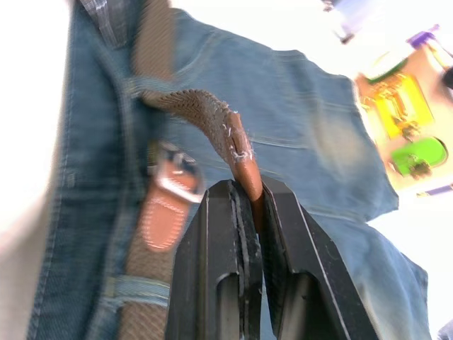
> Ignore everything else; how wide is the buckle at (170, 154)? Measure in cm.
About 3.8 centimetres.
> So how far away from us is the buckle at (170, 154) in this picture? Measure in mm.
About 193 millimetres.
